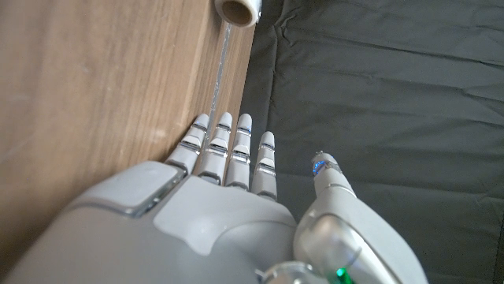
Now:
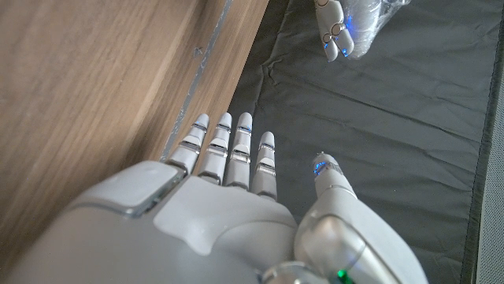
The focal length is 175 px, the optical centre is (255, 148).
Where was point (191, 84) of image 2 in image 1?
[221, 52]
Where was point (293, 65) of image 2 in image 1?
[308, 19]
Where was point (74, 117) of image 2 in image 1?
[144, 92]
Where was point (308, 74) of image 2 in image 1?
[326, 26]
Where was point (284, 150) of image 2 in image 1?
[308, 115]
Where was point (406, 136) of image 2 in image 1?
[441, 78]
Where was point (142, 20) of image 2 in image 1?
out of view
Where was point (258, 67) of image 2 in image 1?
[270, 29]
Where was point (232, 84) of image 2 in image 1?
[247, 53]
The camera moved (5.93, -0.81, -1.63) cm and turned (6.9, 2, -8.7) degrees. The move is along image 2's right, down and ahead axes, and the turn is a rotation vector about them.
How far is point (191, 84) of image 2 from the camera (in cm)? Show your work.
Same point in image 1: (221, 52)
Lens distortion: small, but non-square pixels can throw off triangulation
Estimated depth ~ 26.6 cm
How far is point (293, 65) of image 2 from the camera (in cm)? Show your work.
Same point in image 1: (308, 19)
Lens distortion: small, but non-square pixels can throw off triangulation
Estimated depth ~ 57.1 cm
